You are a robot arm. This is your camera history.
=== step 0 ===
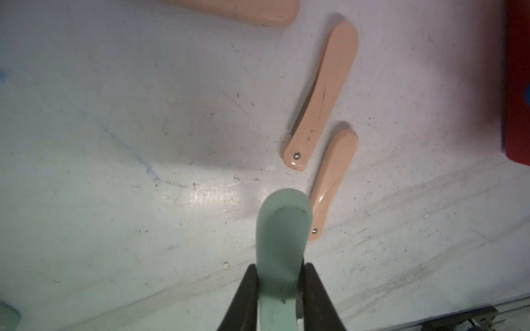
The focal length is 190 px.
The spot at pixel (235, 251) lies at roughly 0.17 m from the camera.
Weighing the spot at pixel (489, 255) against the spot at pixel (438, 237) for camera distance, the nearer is the spot at pixel (438, 237).
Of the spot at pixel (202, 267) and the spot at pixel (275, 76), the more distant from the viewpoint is the spot at pixel (202, 267).
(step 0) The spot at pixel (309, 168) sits 0.16 m from the camera.
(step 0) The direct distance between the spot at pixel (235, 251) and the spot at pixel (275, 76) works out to 0.14 m.
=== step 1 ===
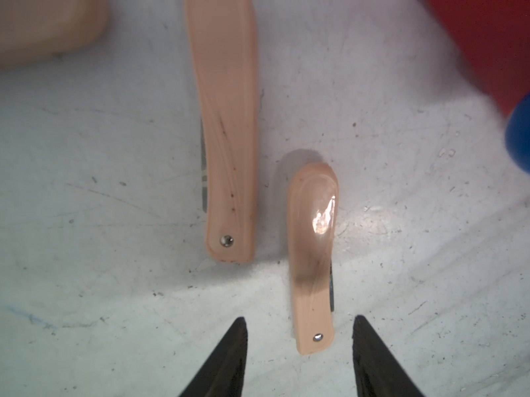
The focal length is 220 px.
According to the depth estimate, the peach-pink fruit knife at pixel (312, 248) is 0.10 m from the camera.
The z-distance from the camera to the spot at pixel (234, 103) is 0.08 m.
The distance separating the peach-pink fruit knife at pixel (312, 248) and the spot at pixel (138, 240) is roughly 0.08 m.
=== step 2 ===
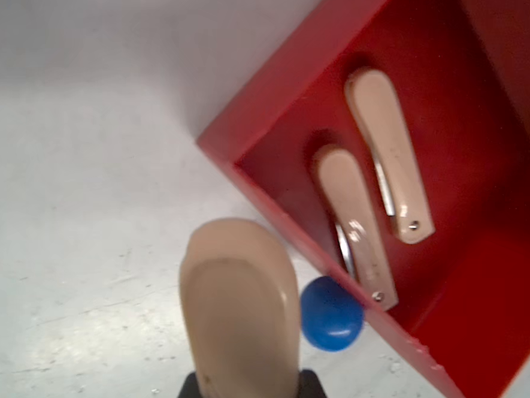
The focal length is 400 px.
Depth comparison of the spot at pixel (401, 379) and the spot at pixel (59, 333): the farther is the spot at pixel (401, 379).
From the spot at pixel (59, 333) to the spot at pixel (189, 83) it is 0.12 m.
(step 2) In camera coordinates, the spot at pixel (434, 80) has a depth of 0.23 m.
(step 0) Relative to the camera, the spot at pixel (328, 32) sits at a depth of 0.13 m.
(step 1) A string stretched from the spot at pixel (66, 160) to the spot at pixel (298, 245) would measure 0.10 m.
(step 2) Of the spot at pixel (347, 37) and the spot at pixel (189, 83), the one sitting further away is the spot at pixel (189, 83).
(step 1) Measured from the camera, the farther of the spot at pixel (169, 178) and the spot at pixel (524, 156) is the spot at pixel (169, 178).
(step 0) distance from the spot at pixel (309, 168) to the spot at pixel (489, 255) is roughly 0.38 m
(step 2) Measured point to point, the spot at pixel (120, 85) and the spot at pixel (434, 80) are 0.17 m apart.
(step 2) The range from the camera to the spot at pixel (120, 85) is 0.17 m.
